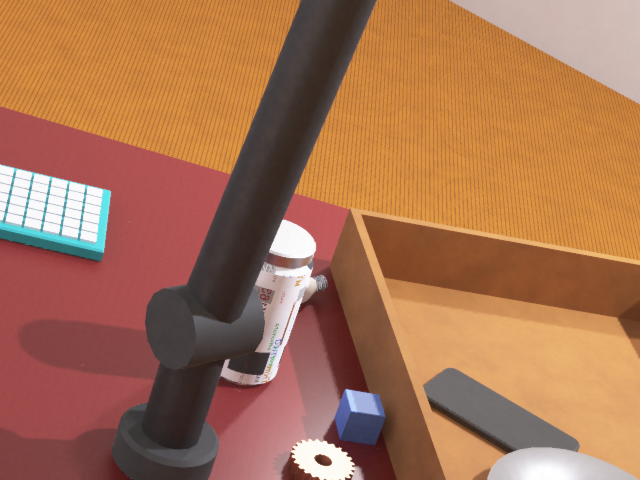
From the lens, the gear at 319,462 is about 5.1 ft away.
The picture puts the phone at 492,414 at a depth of 5.6 ft.
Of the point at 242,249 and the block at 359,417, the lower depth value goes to the point at 242,249.
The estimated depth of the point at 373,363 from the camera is 5.5 ft.
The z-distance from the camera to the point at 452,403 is 5.5 ft.
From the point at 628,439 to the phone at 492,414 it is 0.5 ft.
